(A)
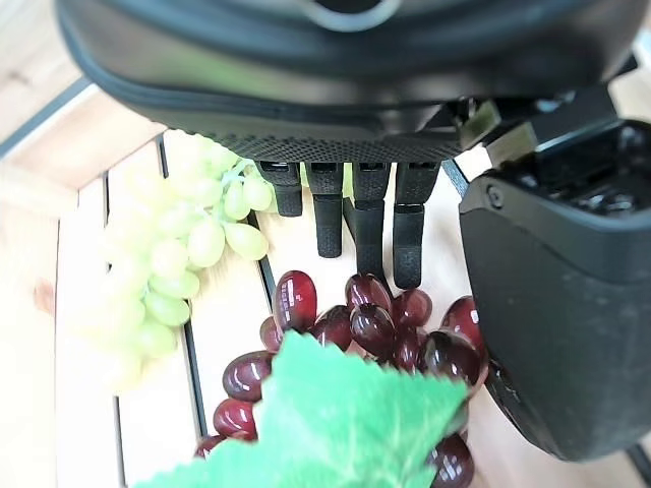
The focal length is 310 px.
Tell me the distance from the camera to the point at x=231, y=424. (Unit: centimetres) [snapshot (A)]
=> 14.1 cm
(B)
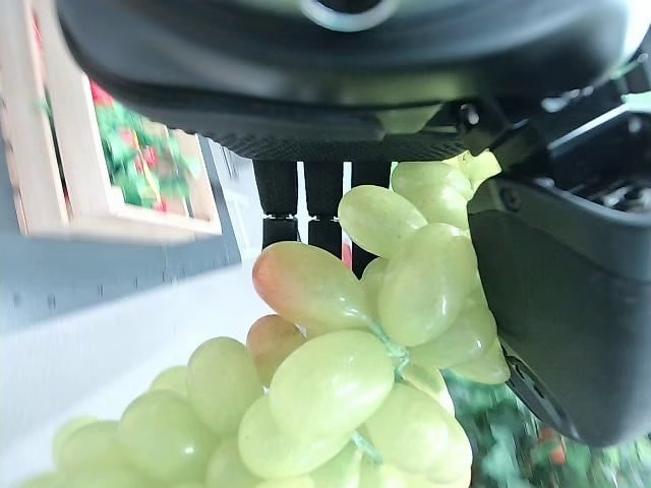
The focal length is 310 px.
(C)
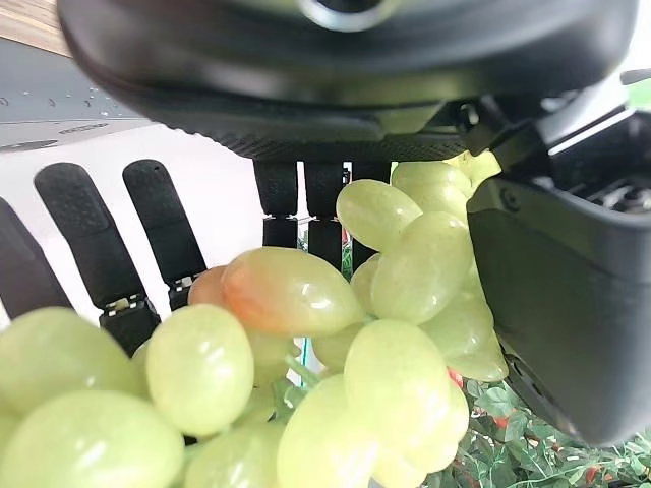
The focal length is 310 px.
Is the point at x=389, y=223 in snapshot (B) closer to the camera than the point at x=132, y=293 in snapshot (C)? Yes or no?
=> yes
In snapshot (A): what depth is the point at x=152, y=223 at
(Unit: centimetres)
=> 19.9 cm
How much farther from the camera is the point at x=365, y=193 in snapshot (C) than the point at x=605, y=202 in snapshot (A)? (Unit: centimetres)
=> 4.8 cm
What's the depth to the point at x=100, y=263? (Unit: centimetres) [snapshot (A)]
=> 25.9 cm
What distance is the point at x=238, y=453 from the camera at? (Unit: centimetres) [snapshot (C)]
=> 6.7 cm
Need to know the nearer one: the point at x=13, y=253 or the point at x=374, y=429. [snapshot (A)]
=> the point at x=374, y=429
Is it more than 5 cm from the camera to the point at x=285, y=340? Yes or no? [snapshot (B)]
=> yes
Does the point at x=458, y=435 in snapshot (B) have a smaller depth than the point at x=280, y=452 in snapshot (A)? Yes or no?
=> yes
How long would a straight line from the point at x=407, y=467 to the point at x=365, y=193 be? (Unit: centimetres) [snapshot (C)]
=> 7.4 cm
